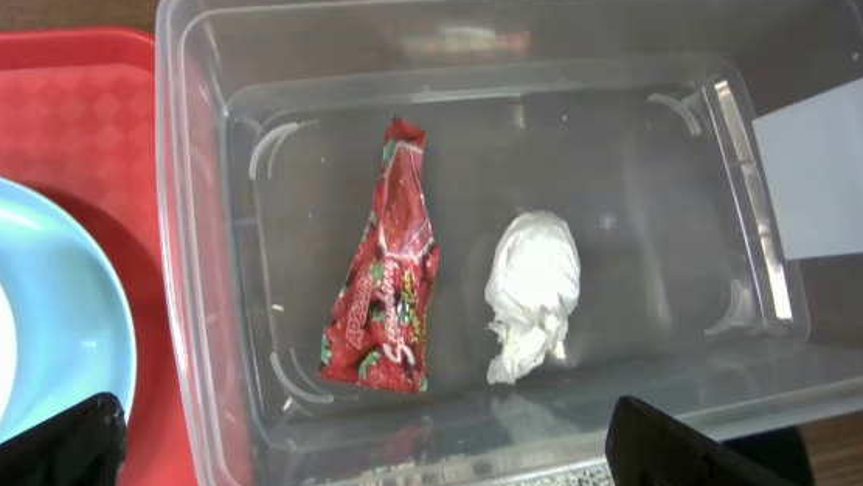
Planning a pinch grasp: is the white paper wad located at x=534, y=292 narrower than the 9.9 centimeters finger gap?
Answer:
yes
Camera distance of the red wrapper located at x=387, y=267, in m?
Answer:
0.253 meters
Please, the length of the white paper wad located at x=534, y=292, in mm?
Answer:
78 millimeters
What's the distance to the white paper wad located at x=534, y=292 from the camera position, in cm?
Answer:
24.1 centimeters
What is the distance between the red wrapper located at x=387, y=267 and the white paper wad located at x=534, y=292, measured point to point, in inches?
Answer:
2.8 inches
